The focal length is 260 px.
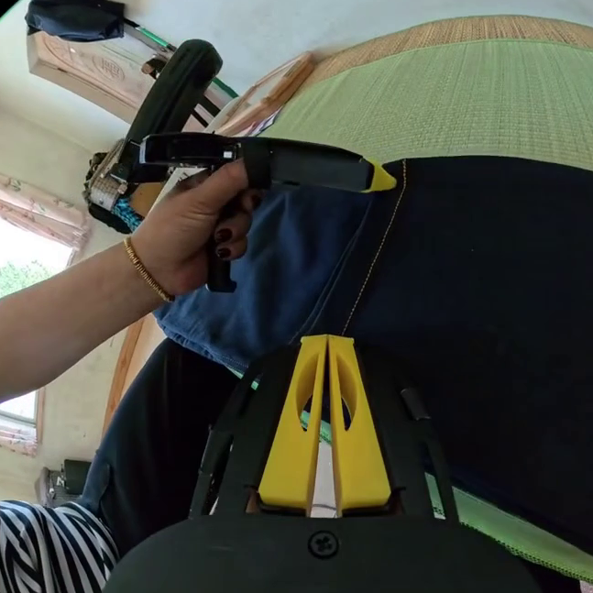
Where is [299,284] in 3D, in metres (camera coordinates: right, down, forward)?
(0.003, -0.014, 0.307)

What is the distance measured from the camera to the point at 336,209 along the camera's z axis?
12.40 inches

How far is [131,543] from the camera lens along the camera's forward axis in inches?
8.37

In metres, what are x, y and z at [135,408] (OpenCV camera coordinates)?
(-0.301, 0.187, 0.392)

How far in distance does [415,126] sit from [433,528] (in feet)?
1.538

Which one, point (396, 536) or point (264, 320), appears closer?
point (396, 536)

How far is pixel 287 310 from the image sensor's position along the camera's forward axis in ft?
0.994

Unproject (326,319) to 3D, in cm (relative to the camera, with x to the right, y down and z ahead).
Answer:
(3.1, 2.3, 26.0)

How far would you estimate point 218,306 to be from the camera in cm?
41.6

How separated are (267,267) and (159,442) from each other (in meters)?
0.338

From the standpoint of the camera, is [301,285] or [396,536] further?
[301,285]

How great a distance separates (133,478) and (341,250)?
0.454m

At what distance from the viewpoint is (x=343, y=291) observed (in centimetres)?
26.1

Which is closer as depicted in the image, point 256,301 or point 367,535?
point 367,535

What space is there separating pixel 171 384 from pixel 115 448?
158 mm

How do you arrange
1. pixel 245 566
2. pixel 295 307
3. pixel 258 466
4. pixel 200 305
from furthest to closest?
1. pixel 200 305
2. pixel 295 307
3. pixel 258 466
4. pixel 245 566

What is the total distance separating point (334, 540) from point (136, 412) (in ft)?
1.583

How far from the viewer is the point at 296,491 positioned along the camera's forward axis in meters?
0.053

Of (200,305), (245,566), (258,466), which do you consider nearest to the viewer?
(245,566)

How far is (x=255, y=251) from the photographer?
0.400m

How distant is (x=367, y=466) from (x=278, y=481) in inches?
0.99

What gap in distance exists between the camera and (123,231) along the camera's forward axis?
2.758 metres

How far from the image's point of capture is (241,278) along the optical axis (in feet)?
1.303
